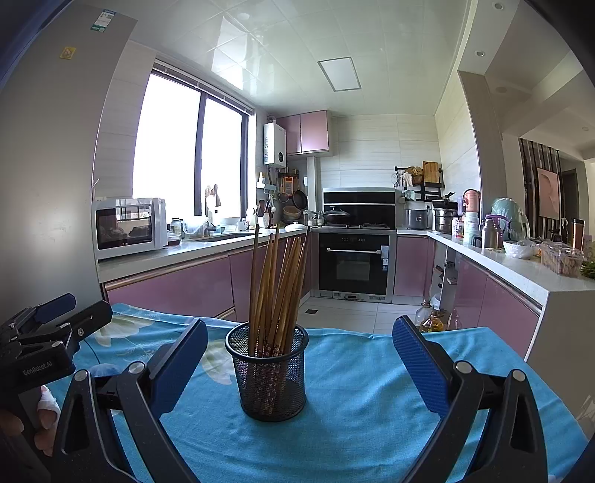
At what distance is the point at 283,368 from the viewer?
0.202 metres

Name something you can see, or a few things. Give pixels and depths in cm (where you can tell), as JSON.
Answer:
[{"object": "black mesh cup", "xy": [269, 375]}, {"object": "blue flowered tablecloth", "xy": [357, 405], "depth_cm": 23.0}, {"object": "chopsticks", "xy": [277, 286]}]

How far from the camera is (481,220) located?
124.5 cm

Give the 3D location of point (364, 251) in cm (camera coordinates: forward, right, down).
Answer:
(232.7, 69.7, -6.1)

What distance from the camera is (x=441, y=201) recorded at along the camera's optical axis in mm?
1693

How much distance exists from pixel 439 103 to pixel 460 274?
2.152 metres

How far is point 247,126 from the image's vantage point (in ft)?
7.731

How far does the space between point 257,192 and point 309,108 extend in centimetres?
129.1

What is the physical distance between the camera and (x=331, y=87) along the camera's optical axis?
188.5 centimetres

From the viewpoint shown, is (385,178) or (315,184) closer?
(385,178)

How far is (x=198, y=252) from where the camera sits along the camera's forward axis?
1.012m

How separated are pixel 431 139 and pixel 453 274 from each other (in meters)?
1.972

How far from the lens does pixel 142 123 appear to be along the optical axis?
1133 millimetres

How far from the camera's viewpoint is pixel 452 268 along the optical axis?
135.5 centimetres

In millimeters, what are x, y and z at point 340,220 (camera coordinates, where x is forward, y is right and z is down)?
(2654, 501, -438)

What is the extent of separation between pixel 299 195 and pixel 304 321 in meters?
1.689

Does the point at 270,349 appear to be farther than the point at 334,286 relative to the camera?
No

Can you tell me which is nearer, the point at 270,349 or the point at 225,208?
the point at 270,349
